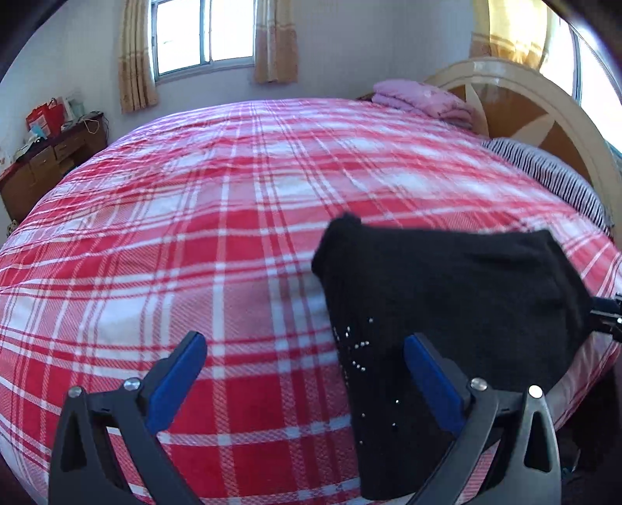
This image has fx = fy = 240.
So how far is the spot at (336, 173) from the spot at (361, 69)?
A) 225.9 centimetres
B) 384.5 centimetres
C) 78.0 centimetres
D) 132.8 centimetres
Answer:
A) 225.9 centimetres
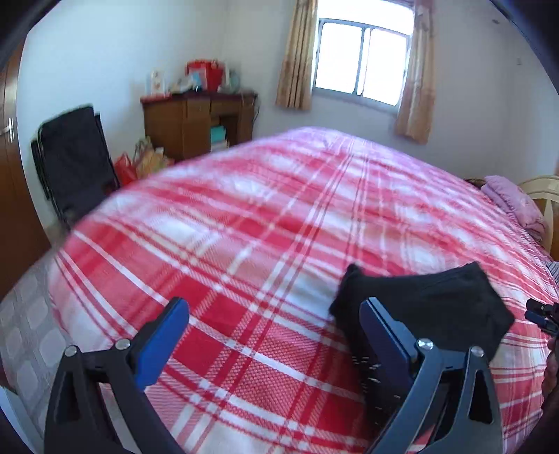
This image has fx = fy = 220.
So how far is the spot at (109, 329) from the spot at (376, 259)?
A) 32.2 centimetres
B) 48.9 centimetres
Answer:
A) 32.2 centimetres
